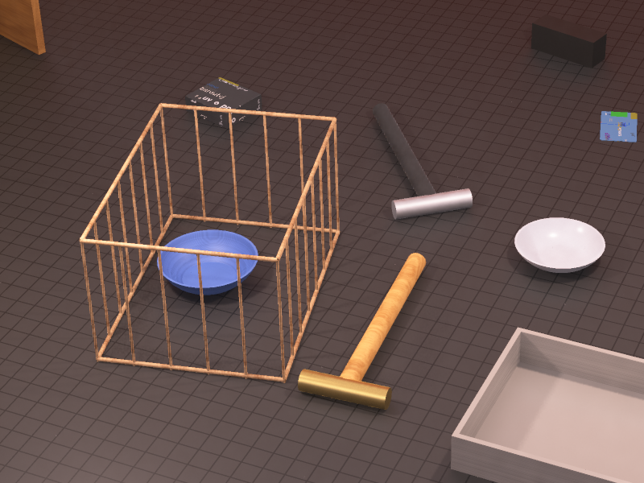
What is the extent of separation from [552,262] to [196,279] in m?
0.473

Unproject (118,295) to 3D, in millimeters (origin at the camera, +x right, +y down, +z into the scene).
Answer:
(-260, 68, 2089)

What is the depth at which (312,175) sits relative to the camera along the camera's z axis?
2.033 metres

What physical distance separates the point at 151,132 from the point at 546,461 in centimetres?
71.6

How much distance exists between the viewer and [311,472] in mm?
1857

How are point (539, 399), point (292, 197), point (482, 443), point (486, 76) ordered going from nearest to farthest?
point (482, 443) → point (539, 399) → point (292, 197) → point (486, 76)

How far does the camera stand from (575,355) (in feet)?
6.433

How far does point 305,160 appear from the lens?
2413 mm

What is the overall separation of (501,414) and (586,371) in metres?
0.123

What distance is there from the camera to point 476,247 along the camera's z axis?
2.214m

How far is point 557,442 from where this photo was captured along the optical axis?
6.171ft

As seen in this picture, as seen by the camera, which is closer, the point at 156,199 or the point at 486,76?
the point at 156,199

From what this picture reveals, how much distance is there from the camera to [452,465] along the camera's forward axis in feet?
6.071

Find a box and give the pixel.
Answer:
[224, 98]

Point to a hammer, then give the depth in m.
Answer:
(367,348), 2.000 m

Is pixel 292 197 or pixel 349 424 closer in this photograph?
pixel 349 424

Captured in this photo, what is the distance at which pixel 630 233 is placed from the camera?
223.2 cm

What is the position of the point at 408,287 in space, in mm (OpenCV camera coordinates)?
(112, 60, 2110)

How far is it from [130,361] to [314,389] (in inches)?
9.41
